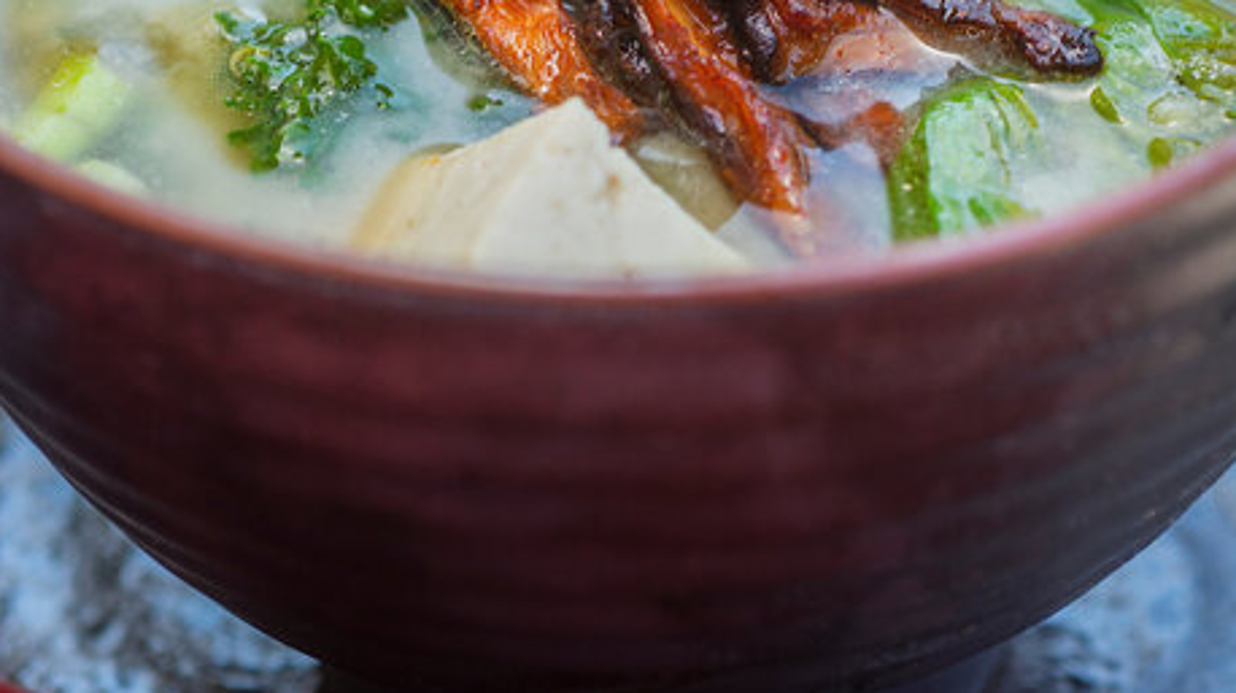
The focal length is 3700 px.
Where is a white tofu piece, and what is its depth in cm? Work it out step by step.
Pixel: (541, 208)
Edge pixels: (379, 195), (740, 254)
Size in the image = sqrt((740 - 379)^2 + (254 - 195)^2) = 366 px
Physical size ≈ 2.3 cm
Distance = focal length * physical size / size in the image = 3700 * 2.3 / 366 = 23.3 cm
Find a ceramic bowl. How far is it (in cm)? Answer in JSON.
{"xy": [697, 411], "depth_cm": 21.5}
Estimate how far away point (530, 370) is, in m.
0.213
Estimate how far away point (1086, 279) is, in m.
0.216
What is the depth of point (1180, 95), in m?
0.264
